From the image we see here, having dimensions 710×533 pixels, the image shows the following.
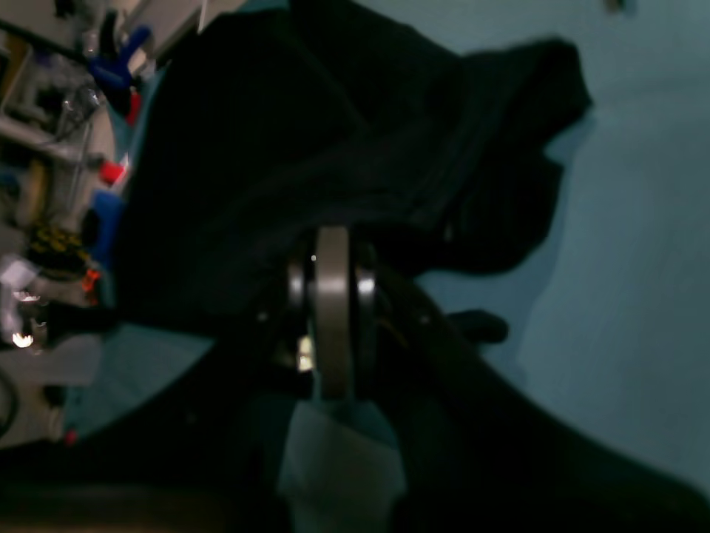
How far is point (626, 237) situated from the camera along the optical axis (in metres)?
0.184

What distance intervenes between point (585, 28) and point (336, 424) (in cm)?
26.7

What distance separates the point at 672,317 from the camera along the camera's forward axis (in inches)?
6.61

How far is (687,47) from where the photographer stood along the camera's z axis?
0.595 ft

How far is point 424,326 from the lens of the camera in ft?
0.248

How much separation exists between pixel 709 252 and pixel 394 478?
0.188 meters

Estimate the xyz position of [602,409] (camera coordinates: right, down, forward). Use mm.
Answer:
(107, 62, 177)

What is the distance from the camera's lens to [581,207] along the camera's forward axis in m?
0.197

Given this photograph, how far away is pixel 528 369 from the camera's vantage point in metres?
0.200

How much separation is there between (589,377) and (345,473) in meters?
0.155

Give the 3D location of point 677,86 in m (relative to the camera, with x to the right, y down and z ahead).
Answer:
(0.142, -0.079, 0.181)

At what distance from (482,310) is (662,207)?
0.090 meters

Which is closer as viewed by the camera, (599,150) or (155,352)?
(599,150)

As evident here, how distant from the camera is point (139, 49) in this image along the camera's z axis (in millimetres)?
647

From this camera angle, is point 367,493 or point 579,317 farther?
point 367,493

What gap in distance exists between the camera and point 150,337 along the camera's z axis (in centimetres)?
48.8

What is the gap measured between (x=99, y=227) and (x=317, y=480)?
0.536 m

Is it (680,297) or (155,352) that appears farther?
(155,352)

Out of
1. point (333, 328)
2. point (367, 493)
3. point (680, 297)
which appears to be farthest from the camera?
point (367, 493)

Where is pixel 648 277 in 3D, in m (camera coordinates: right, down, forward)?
(0.125, 0.005, 0.175)

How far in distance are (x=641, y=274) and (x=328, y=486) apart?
215 millimetres

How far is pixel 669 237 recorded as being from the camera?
0.173m

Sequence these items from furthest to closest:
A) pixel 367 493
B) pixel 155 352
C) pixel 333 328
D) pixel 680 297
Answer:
pixel 155 352, pixel 367 493, pixel 680 297, pixel 333 328
